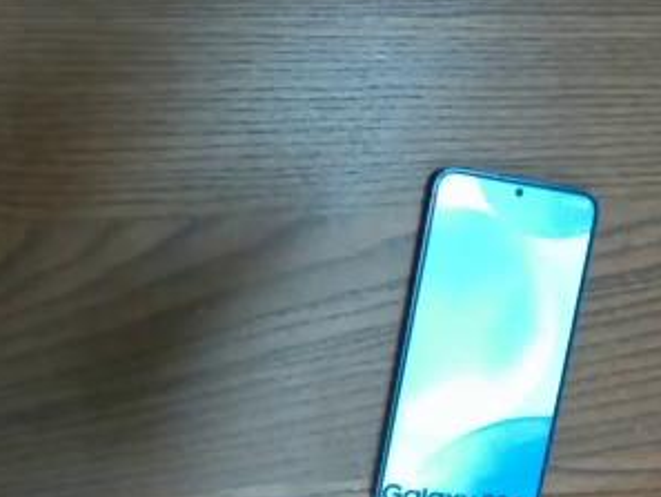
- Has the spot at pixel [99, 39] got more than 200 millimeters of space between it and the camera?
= Yes.
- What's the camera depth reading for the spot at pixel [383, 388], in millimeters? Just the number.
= 323
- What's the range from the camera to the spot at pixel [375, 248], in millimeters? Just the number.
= 313
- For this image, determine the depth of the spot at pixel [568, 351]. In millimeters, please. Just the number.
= 326
